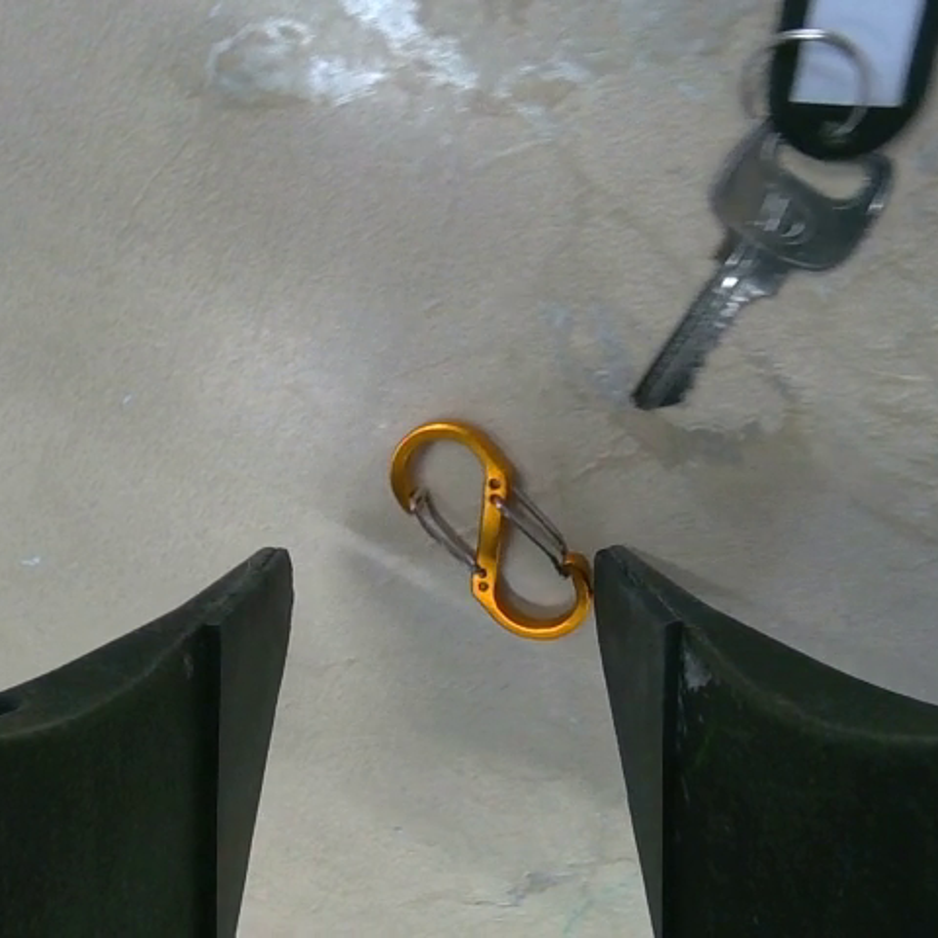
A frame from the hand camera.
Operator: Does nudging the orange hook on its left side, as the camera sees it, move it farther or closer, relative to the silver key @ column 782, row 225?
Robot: Closer.
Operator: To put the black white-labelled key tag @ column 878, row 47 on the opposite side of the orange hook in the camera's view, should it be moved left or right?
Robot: Left.
